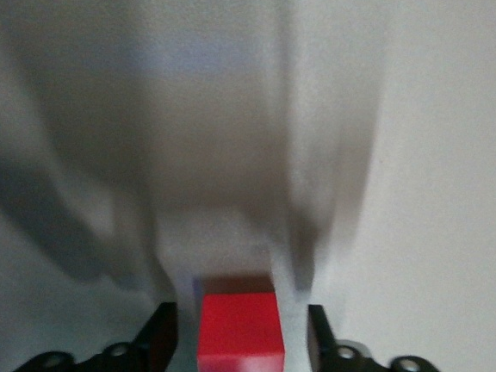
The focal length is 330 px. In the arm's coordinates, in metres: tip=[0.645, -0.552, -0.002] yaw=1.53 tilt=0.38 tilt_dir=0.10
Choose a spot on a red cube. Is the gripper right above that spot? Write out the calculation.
Red cube: pixel (240, 346)
Where the gripper would land: (241, 333)
Error right in the picture: about 0.001 m
Error up in the picture: about 0.024 m (measured parallel to the ground, though from here the point appears below the landing spot)
Picture right, in the arm's axes = (cos(yaw), sin(yaw)) = (cos(1.53), sin(1.53)) = (0.041, 0.999)
Picture up, in the arm's axes = (-sin(yaw), cos(yaw)) = (-0.999, 0.041)
Move = error right * picture right + error up * picture up = 0.001 * (0.041, 0.999) + 0.024 * (-0.999, 0.041) = (-0.024, 0.002) m
Target = tip + move = (0.645, -0.552) + (-0.024, 0.002) = (0.621, -0.550) m
Length of the move = sqrt((-0.024)^2 + 0.002^2) = 0.024 m
Lined up (within 0.02 m)? 0.024 >= 0.02, so no
